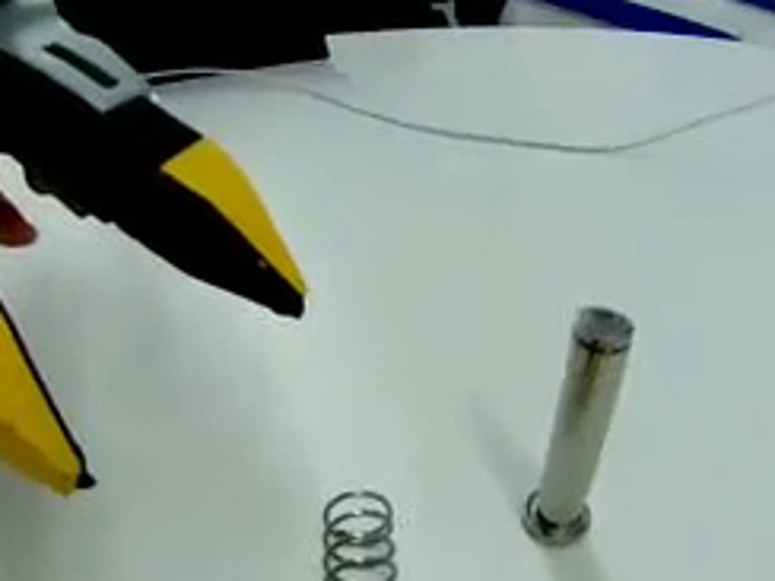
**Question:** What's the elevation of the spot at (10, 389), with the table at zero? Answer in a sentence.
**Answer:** Relative to the table, the height of the spot at (10, 389) is 0.060 m.

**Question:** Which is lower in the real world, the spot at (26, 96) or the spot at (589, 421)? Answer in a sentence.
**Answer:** Of the spot at (26, 96) and the spot at (589, 421), the spot at (589, 421) is lower.

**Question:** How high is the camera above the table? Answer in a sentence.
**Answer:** The camera is 0.125 m above the table.

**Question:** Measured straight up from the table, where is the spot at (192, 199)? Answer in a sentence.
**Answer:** The spot at (192, 199) is 0.064 m above the table.

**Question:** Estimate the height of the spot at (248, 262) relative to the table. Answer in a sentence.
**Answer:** Measured up from the table, the spot at (248, 262) is at 0.049 m.

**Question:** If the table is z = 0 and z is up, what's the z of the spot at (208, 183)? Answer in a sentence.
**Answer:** The spot at (208, 183) is 0.065 m above the table.

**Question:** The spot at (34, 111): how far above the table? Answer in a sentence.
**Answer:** The spot at (34, 111) is 0.085 m above the table.

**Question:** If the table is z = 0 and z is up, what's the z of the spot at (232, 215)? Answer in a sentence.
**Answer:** The spot at (232, 215) is 0.060 m above the table.

